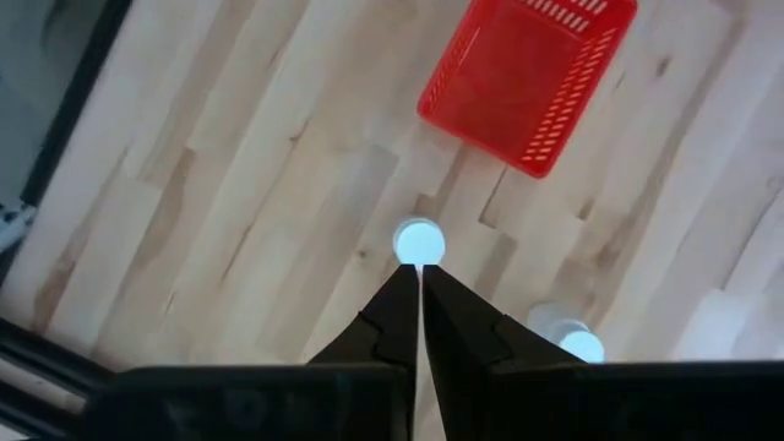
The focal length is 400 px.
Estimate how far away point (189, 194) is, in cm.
36.8
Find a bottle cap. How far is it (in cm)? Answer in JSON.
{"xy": [419, 240], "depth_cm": 29.6}
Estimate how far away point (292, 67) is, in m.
0.36
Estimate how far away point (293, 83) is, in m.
0.36
